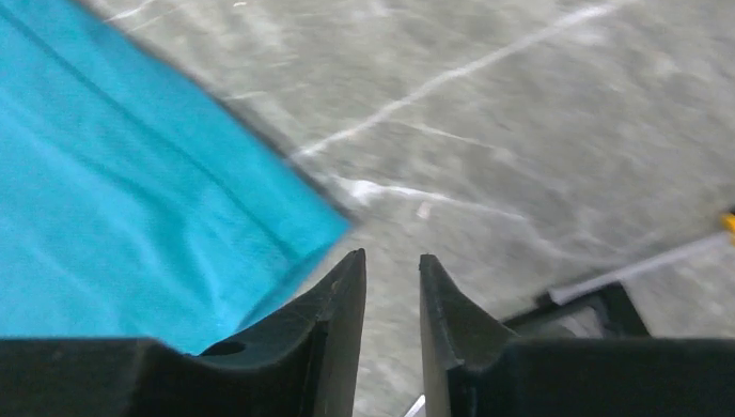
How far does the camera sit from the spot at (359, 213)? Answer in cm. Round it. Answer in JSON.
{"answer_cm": 22}
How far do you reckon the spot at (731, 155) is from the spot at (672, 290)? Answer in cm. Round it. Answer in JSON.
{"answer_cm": 8}
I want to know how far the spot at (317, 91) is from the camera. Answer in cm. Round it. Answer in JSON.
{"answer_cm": 20}
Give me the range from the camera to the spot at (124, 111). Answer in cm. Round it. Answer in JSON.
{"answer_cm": 20}
